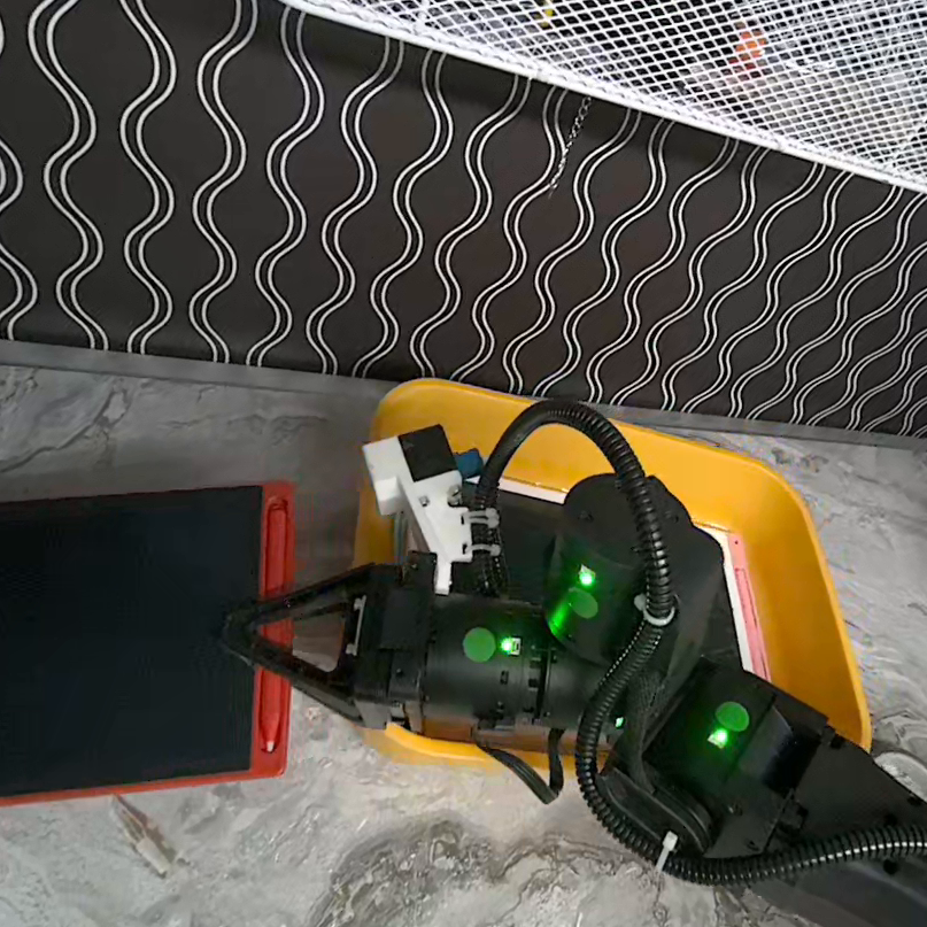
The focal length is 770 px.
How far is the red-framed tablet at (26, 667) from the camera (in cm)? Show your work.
Actual size ≈ 15.0 cm
Opposite edges: (15, 503), (35, 800)
Size in pixels = √((35 - 15)² + (800 - 503)²) = 298 px
Depth = focal length × actual size / size in pixels = 770 × 15.0 / 298 = 38.8 cm
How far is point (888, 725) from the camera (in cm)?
61.8
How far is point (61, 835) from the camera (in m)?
0.368
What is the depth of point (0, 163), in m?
0.469
